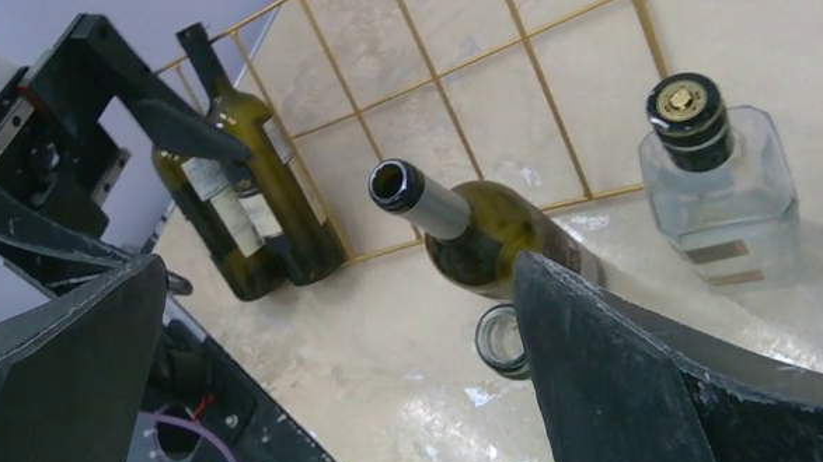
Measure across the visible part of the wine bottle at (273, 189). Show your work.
Real size ≈ 29.1 cm
Opposite edges: (191, 27), (319, 279)
Size in the image = √((319 - 191)² + (279 - 27)²) = 283 px
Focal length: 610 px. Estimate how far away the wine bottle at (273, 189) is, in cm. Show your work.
Distance from the camera = focal length · real size / size in the image = 610 · 29.1 / 283 = 62.7 cm
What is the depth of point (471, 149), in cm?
64.1
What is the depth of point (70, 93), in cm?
34.2
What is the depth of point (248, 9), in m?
0.951
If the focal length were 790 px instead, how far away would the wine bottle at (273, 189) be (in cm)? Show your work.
Distance from the camera = focal length · real size / size in the image = 790 · 29.1 / 283 = 81.2 cm
